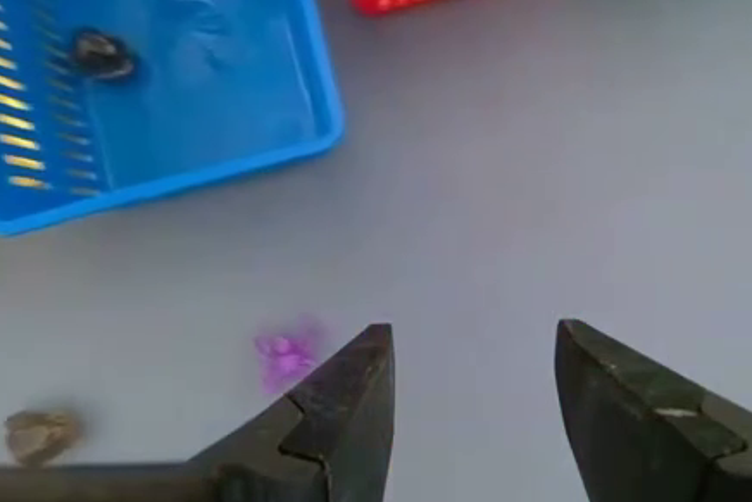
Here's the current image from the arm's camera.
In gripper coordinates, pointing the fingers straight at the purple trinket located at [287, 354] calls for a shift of 2 inches to the left and 2 inches down.
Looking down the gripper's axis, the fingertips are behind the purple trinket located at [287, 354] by 4 inches.
